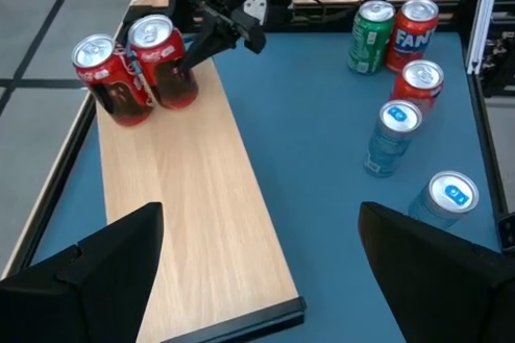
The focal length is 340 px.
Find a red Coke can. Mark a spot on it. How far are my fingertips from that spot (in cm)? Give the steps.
Where the fingertips would meet: at (261, 218), depth ≈ 11.0 cm
Red Coke can: at (420, 78), depth ≈ 48.7 cm
Ahead = object depth − fingertip depth = 48.7 − 11.0 = 37.7 cm
Right of the fingertips ≈ 26.6 cm
Down from the fingertips ≈ -13.7 cm
Total distance = √(ahead² + right² + down²) = √(37.7² + 26.6² + (-13.7)²) = 48.1 cm
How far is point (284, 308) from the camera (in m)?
0.340
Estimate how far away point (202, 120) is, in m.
0.488
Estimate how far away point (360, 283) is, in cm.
50.5
